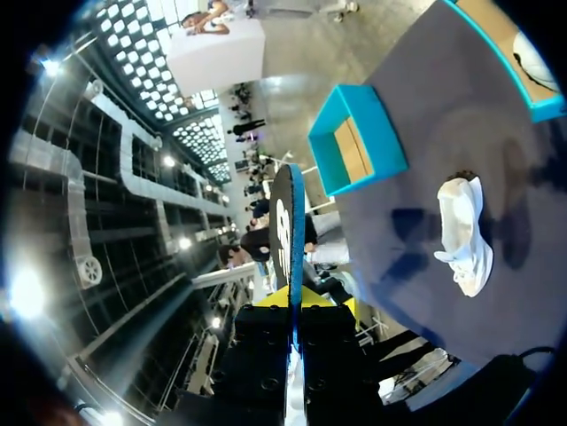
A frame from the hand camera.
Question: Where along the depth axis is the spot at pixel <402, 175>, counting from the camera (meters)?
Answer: 0.499m

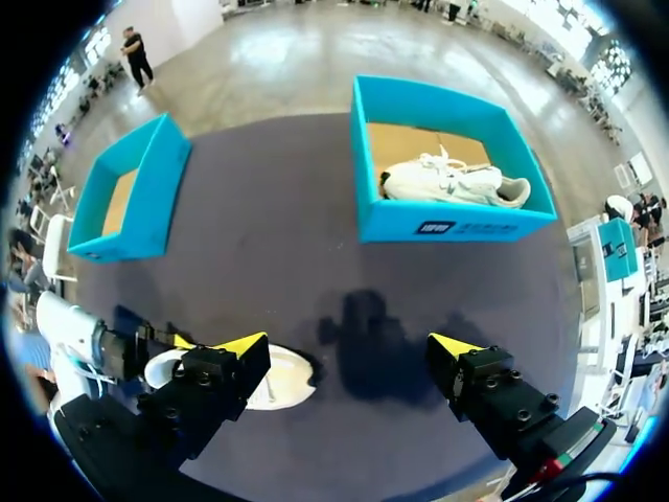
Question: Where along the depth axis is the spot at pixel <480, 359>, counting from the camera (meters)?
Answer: 0.067m

